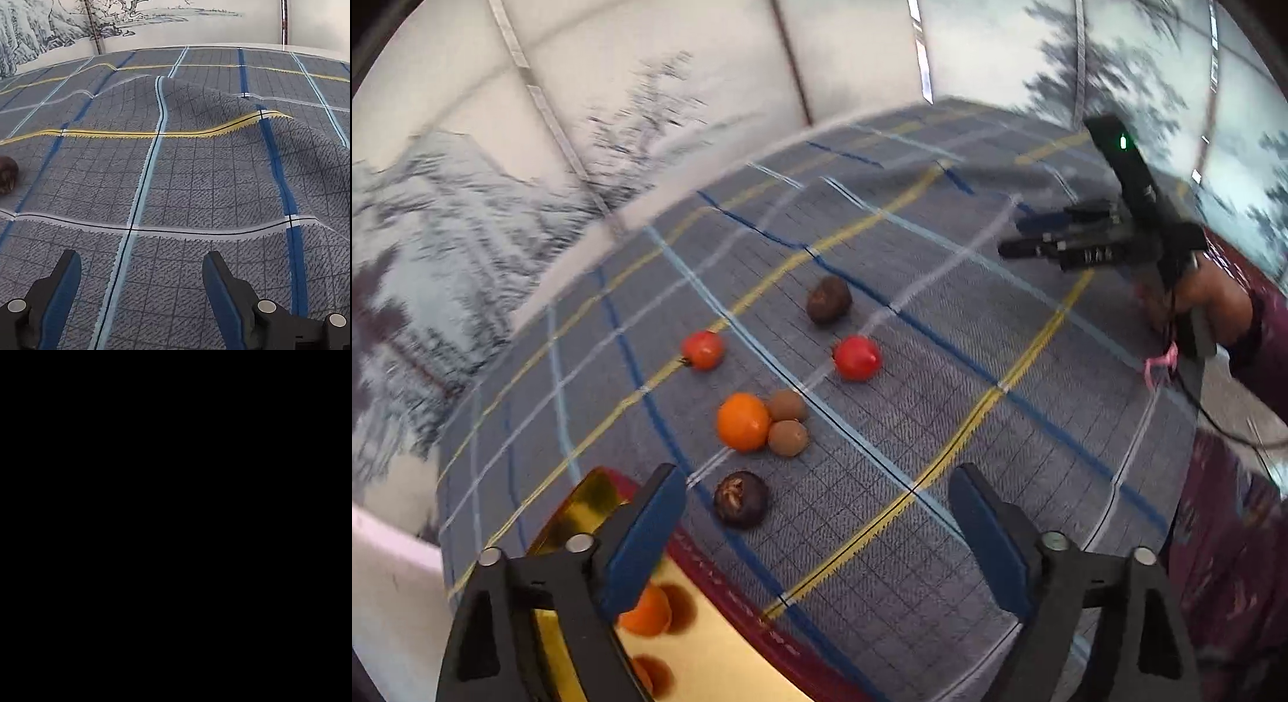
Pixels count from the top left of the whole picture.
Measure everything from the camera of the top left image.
Can you tell me which is farther away, the rumpled plaid bedspread @ (181, 196) or the point at (298, 39)?
=> the point at (298, 39)
Is the point at (164, 233) nearer to the point the photo was taken from than the point at (108, 326)?
=> nope
How far off is the point at (164, 233) from the rumpled plaid bedspread @ (181, 196)? [centimetres] Round it.
=> around 3 cm
How far does the point at (248, 198) lie from the point of view of this shot? [centimetres] Round it.
=> around 17 cm
Could you figure out which of the point at (127, 329) and the point at (344, 102) is farther away?
=> the point at (344, 102)
